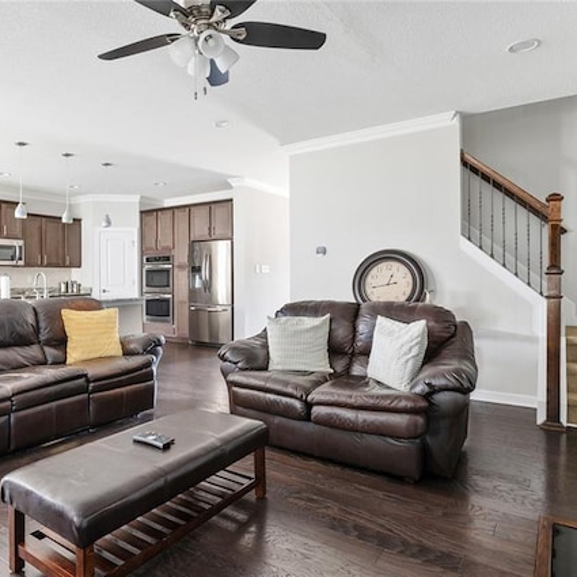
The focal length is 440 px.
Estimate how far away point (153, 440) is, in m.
2.065
